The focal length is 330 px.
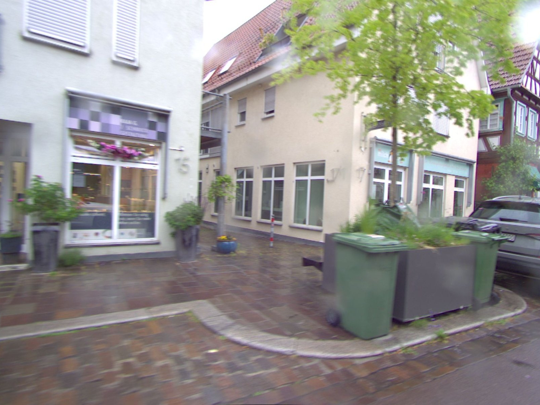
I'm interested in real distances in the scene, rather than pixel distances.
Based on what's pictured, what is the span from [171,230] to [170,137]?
1.93 metres

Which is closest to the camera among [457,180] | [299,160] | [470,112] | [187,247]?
[470,112]

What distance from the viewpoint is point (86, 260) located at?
6172 mm

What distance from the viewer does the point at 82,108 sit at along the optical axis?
19.8 ft

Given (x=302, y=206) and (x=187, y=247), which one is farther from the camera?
(x=302, y=206)

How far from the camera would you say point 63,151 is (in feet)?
19.6

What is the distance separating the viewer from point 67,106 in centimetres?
588

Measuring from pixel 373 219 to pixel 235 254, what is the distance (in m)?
4.13

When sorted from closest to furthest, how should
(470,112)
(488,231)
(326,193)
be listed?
(470,112)
(488,231)
(326,193)

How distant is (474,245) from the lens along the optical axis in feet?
15.4

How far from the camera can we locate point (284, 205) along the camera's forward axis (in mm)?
11326

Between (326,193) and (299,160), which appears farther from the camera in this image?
(299,160)

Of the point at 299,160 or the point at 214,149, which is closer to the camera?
the point at 299,160

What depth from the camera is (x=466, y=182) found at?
44.9 ft

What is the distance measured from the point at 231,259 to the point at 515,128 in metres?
14.3

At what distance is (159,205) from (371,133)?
629 cm

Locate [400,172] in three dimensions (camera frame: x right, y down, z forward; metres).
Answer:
(4.25, -0.93, 10.90)

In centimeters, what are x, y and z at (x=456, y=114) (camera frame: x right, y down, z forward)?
(240, -109, 431)

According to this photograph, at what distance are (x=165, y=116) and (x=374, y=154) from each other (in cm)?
604

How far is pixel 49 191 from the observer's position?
542 centimetres

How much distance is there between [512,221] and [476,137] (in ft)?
34.9

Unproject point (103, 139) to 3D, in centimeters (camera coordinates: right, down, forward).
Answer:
(-323, -117, 641)

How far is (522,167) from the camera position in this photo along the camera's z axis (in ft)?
43.9
